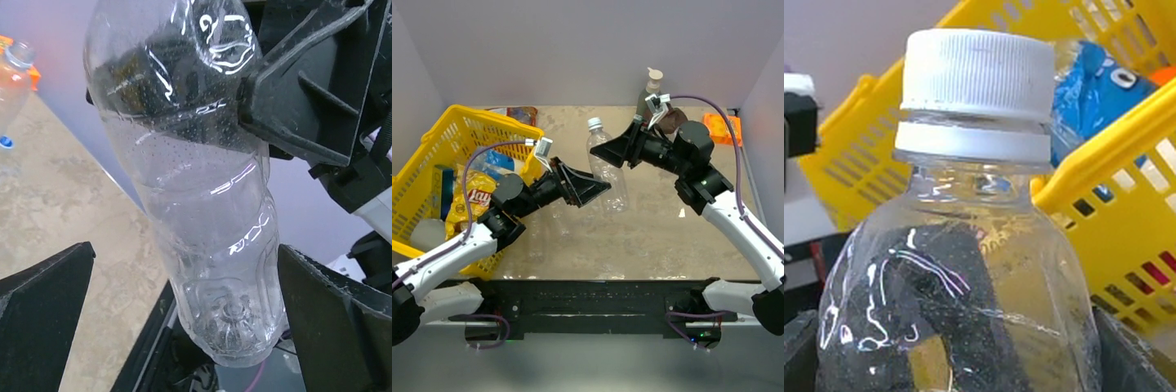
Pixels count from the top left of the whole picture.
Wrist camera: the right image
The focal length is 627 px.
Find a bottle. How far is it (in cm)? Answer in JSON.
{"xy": [953, 334], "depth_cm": 10.9}
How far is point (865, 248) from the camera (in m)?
0.120
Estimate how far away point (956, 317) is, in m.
0.110
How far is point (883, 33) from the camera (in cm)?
70.7
